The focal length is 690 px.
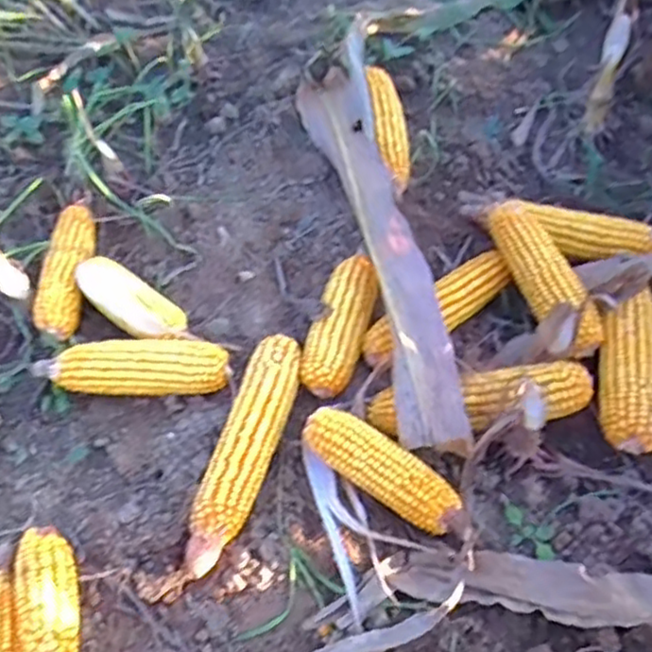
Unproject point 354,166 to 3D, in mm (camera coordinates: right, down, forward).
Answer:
(33, -181, 784)

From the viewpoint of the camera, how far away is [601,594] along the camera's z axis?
0.53 metres

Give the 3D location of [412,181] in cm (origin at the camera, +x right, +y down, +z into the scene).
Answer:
(10.7, -17.8, 85.1)

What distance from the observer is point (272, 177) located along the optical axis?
0.86m

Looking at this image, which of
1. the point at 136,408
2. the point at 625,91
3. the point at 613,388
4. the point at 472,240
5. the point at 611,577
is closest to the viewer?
the point at 611,577

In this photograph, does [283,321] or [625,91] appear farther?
[625,91]

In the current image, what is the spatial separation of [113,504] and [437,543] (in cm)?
28.8

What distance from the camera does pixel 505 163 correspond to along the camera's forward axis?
2.705 feet

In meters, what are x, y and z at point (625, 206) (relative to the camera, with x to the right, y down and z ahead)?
(0.343, -0.137, 0.790)

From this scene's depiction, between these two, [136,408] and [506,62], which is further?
[506,62]

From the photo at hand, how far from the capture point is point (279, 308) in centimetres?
74.7

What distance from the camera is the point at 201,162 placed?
89.4cm

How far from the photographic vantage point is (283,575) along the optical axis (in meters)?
0.57

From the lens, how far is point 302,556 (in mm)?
579

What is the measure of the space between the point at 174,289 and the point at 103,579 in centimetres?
31.6

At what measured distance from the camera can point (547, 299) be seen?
25.82 inches

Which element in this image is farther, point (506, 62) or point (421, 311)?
point (506, 62)

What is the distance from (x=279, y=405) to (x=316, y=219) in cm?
26.9

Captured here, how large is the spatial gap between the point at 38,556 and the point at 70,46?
0.84 metres

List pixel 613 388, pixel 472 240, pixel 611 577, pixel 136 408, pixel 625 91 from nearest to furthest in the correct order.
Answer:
pixel 611 577, pixel 613 388, pixel 136 408, pixel 472 240, pixel 625 91

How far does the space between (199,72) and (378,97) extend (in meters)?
0.32

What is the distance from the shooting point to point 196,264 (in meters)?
0.78

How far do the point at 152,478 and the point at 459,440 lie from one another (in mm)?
277
